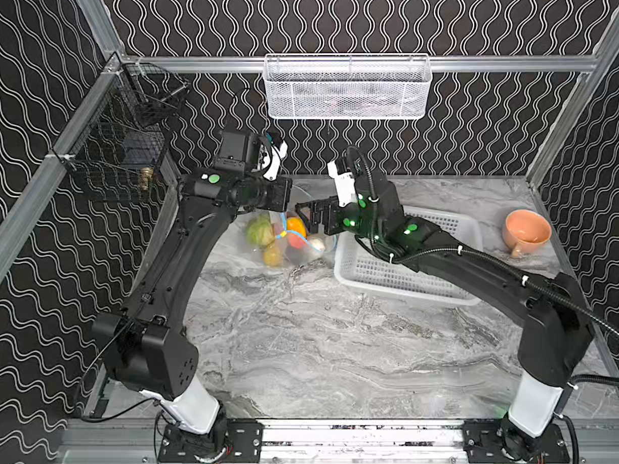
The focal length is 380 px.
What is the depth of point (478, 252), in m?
0.555
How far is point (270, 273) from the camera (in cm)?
101.4
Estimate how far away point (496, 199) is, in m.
1.177
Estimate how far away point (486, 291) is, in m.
0.523
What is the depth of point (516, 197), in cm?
118.2
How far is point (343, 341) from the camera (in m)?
0.894
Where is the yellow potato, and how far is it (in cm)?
(274, 255), 96.4 cm
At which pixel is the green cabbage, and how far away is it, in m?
(260, 229), 1.002 m
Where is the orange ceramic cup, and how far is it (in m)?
(523, 230), 1.065 m
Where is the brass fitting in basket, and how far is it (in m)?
(146, 172), 0.829 m
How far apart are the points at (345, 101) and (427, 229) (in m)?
0.498
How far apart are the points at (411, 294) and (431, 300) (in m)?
0.044
